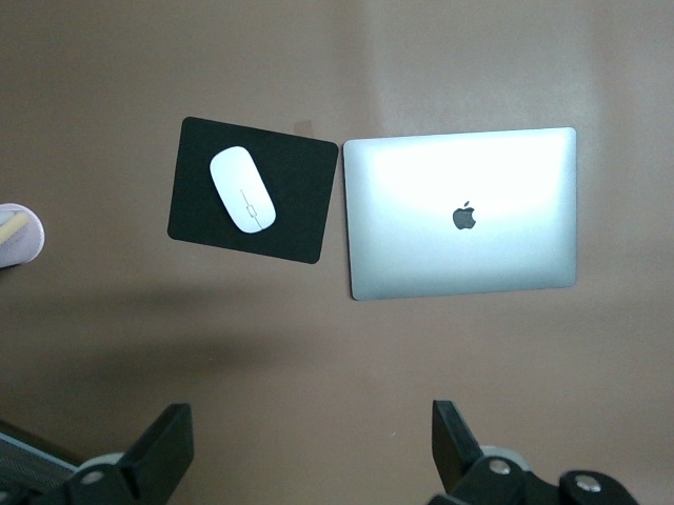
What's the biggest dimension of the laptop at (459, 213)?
Best guess, 0.301 meters.
